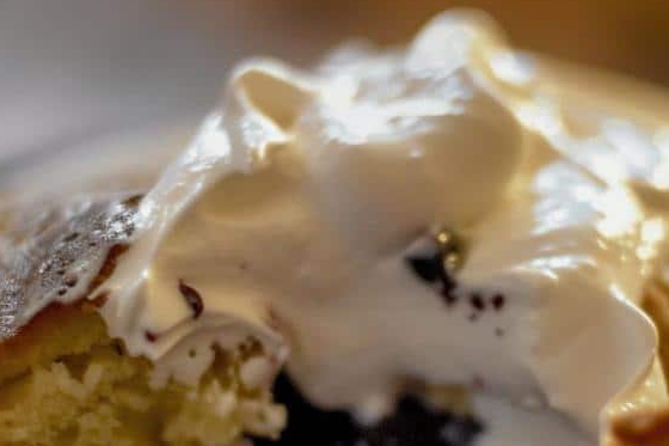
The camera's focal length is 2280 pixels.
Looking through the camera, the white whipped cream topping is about 18 cm away.
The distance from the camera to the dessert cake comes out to 19 cm.
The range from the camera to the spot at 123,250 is 18 cm.
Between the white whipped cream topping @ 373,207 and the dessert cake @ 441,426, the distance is 2 cm.
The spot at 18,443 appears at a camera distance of 18 cm.
